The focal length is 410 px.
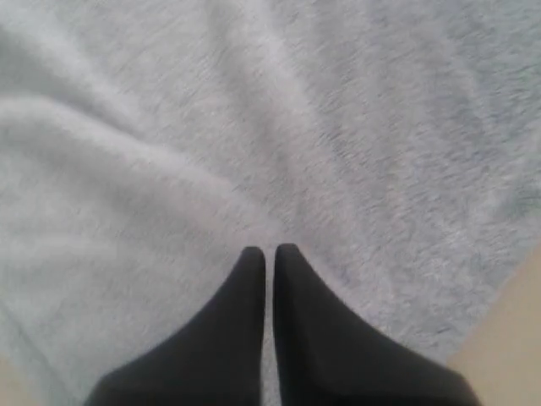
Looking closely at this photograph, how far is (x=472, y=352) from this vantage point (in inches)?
6.99

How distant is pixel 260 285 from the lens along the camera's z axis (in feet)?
0.30

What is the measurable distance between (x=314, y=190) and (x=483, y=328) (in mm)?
94

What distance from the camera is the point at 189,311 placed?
221 millimetres

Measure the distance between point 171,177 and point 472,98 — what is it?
6.16 inches

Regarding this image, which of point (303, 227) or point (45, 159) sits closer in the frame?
point (303, 227)

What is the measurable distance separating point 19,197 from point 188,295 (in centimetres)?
13.6

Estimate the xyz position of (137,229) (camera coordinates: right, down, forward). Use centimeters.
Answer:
(-7.5, 2.6, 23.7)

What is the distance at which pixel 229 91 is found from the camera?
227 mm

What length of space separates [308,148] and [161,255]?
10.0cm

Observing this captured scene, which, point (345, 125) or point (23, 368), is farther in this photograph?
point (23, 368)

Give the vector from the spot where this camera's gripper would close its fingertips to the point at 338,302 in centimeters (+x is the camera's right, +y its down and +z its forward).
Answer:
(1.2, -0.8, -3.5)

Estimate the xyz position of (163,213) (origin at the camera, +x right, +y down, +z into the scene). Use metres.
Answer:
(-0.059, 0.016, 0.232)

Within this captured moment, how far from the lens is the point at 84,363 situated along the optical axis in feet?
0.79

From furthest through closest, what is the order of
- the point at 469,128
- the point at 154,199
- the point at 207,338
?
the point at 154,199
the point at 469,128
the point at 207,338

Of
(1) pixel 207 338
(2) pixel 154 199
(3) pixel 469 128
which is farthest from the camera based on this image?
(2) pixel 154 199

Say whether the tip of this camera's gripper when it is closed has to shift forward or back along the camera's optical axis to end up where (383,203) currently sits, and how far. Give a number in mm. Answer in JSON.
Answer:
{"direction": "forward", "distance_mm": 76}

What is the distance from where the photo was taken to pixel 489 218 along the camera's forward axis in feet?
0.59

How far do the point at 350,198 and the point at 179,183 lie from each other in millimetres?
94

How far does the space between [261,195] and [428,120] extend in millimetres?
88

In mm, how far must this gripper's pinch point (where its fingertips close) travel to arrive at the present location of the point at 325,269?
85

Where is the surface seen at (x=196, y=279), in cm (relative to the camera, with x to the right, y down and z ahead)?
(-3.9, 5.1, 22.2)

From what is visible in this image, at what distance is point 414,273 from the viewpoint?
18.8cm

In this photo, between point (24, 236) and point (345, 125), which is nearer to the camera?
point (345, 125)

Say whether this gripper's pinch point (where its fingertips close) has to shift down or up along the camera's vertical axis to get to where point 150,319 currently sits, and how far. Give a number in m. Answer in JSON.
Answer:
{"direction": "down", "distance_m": 0.042}

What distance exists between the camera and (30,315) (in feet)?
0.83

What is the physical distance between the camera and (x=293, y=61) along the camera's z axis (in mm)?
217
